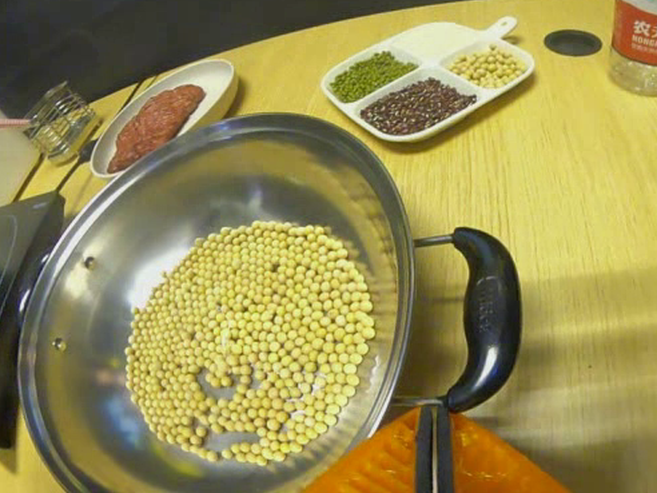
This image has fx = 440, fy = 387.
Operator: Next: the point at column 243, row 50 or the point at column 147, row 442, which is closer to the camera?
A) the point at column 243, row 50
B) the point at column 147, row 442
Robot: B
Operator: Is it more than 4.4 inches from the camera to the point at column 617, row 44?
A) No
B) Yes
Robot: B
Operator: camera to the point at column 462, row 492 distance pls
A) 2.2 inches
B) 3.4 inches
Robot: B
Operator: Depth check: is the point at column 540, row 233 in front of the point at column 478, row 68 from the camera's point of view?
A) Yes
B) No
Robot: A
Operator: What's the camera's distance to the point at column 311, row 217?
A) 10.5 inches
B) 5.1 inches
C) 1.2 inches
D) 2.4 inches
Robot: A
